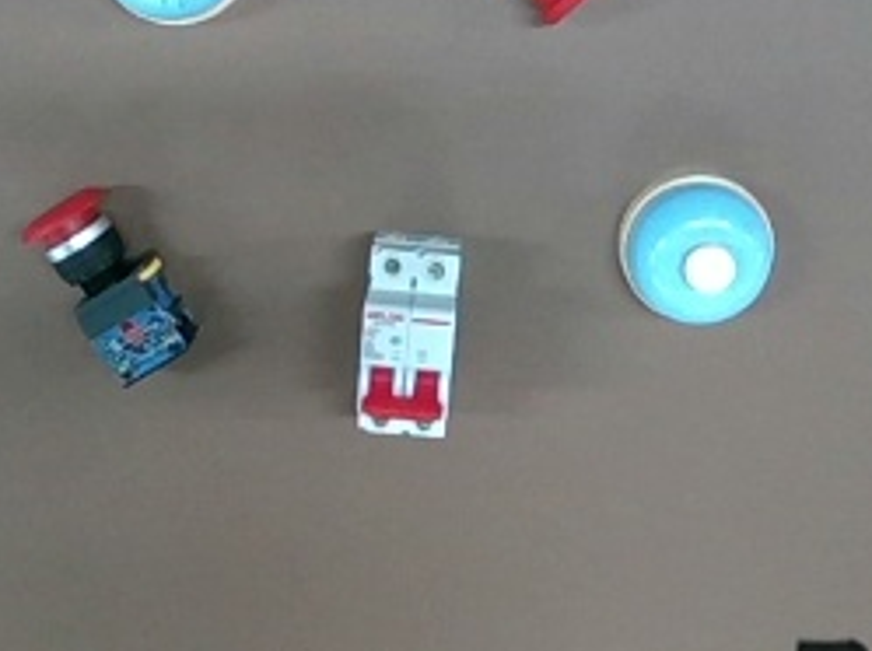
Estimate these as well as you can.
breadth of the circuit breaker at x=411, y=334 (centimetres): 3.6
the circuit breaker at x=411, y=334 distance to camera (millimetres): 520
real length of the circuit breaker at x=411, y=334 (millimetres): 79
